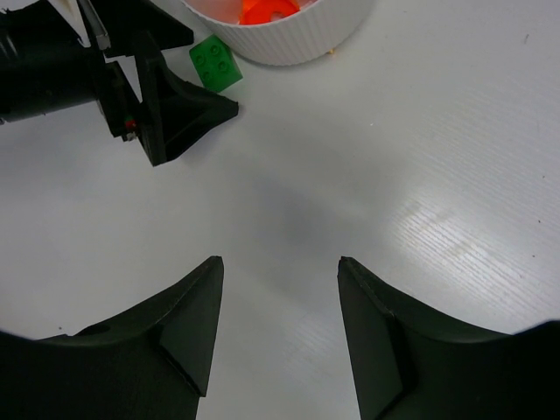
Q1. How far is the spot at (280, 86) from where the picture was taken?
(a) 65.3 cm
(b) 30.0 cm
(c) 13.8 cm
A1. (b) 30.0 cm

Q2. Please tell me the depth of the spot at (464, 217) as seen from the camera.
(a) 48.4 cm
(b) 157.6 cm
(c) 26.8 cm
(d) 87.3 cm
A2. (c) 26.8 cm

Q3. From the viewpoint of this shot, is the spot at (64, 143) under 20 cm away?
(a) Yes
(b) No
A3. (b) No

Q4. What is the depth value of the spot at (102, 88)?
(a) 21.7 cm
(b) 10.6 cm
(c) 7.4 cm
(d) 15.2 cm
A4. (a) 21.7 cm

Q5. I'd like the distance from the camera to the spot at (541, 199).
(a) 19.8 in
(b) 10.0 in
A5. (b) 10.0 in

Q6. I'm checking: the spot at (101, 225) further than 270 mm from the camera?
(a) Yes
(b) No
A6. (a) Yes

